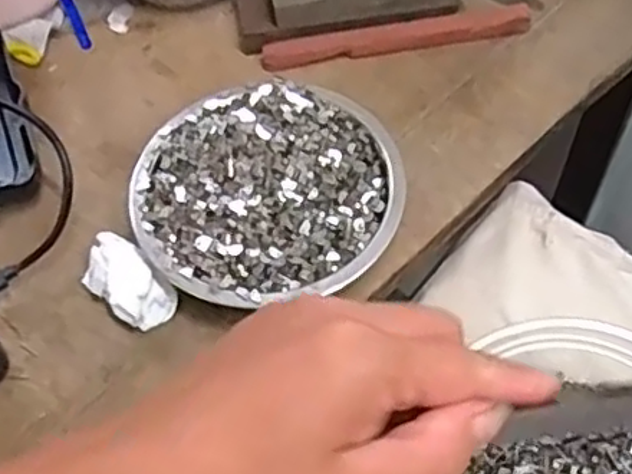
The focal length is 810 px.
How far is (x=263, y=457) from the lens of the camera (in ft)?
0.64

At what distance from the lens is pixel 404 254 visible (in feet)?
1.26

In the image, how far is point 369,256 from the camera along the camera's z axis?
353 mm

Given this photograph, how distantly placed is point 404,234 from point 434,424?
0.18 meters

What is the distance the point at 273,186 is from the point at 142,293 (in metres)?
0.07

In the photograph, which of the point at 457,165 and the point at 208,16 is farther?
the point at 208,16

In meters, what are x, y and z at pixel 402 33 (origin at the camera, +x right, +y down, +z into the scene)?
(0.048, -0.111, 0.449)

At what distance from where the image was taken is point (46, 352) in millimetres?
371

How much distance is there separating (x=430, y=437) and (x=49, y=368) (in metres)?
0.21

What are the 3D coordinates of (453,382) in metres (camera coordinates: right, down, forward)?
(0.038, 0.040, 0.220)

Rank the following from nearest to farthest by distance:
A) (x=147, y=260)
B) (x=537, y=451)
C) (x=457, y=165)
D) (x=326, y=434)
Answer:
(x=326, y=434) → (x=537, y=451) → (x=147, y=260) → (x=457, y=165)

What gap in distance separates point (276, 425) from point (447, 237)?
0.715 feet

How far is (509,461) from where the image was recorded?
0.32m

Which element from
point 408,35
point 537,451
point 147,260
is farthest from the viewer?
point 408,35

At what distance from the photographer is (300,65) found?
1.482 feet

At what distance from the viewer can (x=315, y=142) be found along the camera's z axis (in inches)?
15.34

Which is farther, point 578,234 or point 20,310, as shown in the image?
point 578,234

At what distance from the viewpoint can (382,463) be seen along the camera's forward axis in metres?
0.21

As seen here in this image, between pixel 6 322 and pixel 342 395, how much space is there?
0.776 ft

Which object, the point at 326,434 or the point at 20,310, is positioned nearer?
the point at 326,434

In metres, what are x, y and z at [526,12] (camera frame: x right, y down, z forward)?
(0.117, -0.125, 0.449)

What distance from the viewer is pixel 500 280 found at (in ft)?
1.34

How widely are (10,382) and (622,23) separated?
14.51 inches
